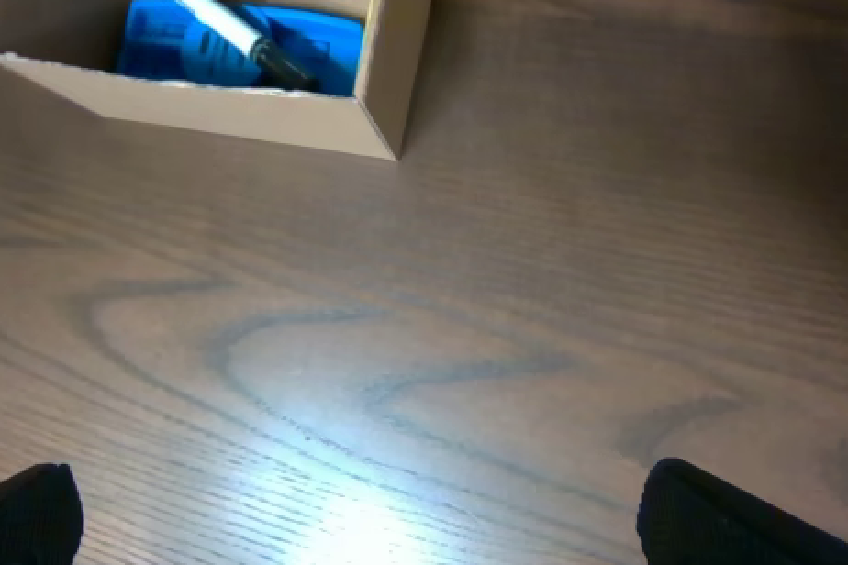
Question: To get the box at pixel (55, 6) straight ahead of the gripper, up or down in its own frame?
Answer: up

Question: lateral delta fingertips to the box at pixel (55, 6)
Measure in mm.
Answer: left 161 mm

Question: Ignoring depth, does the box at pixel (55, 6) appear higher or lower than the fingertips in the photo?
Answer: higher

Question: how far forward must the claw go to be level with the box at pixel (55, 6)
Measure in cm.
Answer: roughly 27.7 cm

